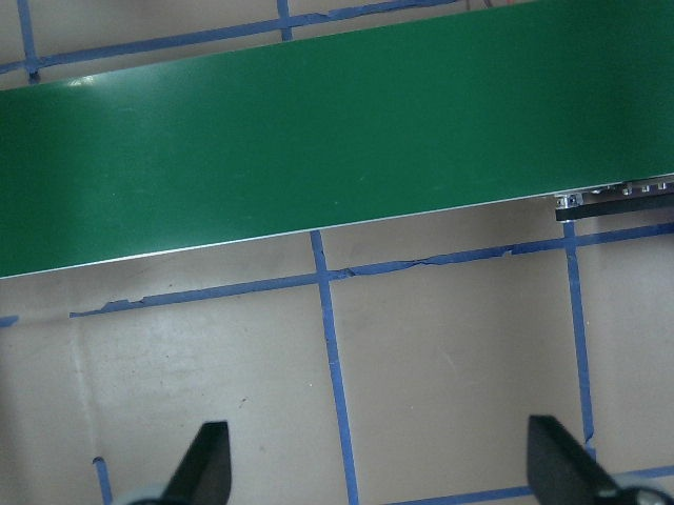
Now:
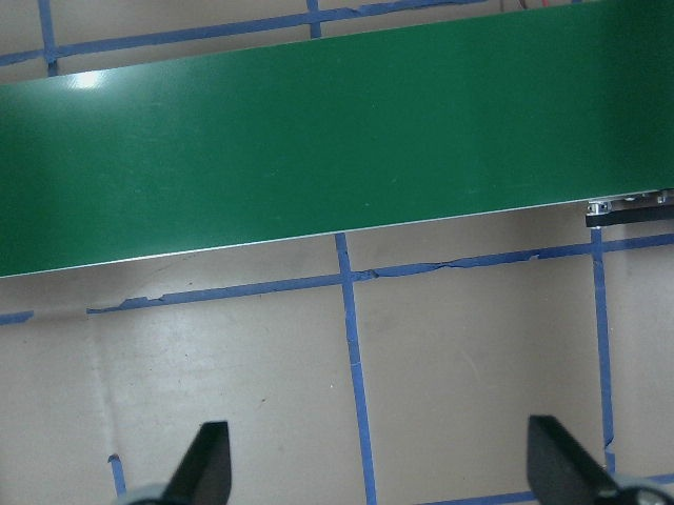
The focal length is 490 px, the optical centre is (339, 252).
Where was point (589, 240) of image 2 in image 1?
[561, 234]
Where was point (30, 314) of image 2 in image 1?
[14, 318]
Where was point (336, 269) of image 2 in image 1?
[312, 269]
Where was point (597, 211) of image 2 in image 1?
[566, 205]
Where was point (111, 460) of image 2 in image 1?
[95, 462]
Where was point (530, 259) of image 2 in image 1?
[504, 255]
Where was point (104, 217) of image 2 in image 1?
[81, 220]
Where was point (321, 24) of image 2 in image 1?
[292, 29]
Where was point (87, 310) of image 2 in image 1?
[70, 314]
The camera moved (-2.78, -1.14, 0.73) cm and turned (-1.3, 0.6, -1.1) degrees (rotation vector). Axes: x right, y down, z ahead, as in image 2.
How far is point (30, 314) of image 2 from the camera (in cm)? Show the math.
Same point in image 1: (14, 318)
Lens distortion: small
Without the rotation = (14, 318) rotated by (1.3, -0.6, 1.1) degrees = (6, 301)
Shift in x = 6 − 30 = -24 px
Pixels from centre = 6 − 339 = -333 px
Depth = (focal length × move right − pixels from centre × move ahead) / shift = (490 × (-2.78) − (-333) × 0.73) / (-24) = (-1362.2 − (-243.09)) / (-24) = -1119.11 / (-24) = 46.6 cm
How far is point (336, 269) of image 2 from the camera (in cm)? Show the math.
Same point in image 1: (312, 269)
Lens distortion: small
Without the rotation = (312, 269) rotated by (1.3, -0.6, 1.1) degrees = (307, 257)
Shift in x = 307 − 336 = -29 px
Pixels from centre = 307 − 339 = -32 px
Depth = (focal length × move right − pixels from centre × move ahead) / shift = (490 × (-2.78) − (-32) × 0.73) / (-29) = (-1362.2 − (-23.36)) / (-29) = -1338.84 / (-29) = 46.2 cm
